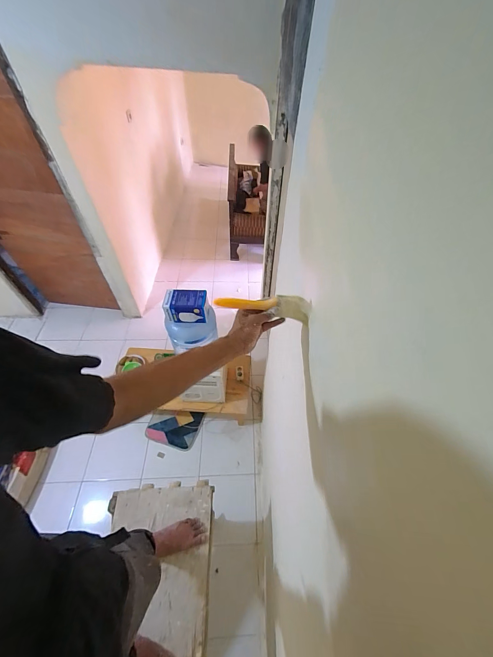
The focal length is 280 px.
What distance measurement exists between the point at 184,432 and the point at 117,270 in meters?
1.326

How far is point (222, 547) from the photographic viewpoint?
171.0cm

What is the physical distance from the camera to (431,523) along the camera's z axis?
1069mm

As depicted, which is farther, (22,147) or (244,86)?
(244,86)

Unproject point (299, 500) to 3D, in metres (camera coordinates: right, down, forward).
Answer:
(0.344, 1.099, 1.816)

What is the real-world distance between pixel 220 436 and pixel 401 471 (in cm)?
125.2

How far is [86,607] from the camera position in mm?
369

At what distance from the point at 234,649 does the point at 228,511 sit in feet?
1.925

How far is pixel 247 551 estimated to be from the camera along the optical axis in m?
1.675

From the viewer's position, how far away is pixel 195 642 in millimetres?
916

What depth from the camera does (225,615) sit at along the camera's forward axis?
60.71 inches

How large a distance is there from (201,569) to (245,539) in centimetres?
82.3

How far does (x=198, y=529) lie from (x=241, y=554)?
0.856 meters

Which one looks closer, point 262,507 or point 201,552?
point 201,552

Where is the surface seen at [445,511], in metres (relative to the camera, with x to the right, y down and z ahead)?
(0.779, 0.712, 1.073)

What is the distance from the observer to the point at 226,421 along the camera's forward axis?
2157 millimetres

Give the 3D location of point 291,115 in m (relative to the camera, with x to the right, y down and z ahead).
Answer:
(0.159, -0.734, 0.959)

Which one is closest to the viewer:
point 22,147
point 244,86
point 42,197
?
point 22,147

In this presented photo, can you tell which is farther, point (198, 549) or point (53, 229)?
point (53, 229)

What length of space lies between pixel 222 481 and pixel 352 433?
3.370 ft

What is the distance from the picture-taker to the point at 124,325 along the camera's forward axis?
8.792ft

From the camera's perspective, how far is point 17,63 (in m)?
1.314

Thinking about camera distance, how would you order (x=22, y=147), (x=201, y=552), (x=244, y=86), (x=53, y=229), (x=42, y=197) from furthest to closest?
(x=244, y=86), (x=53, y=229), (x=42, y=197), (x=22, y=147), (x=201, y=552)
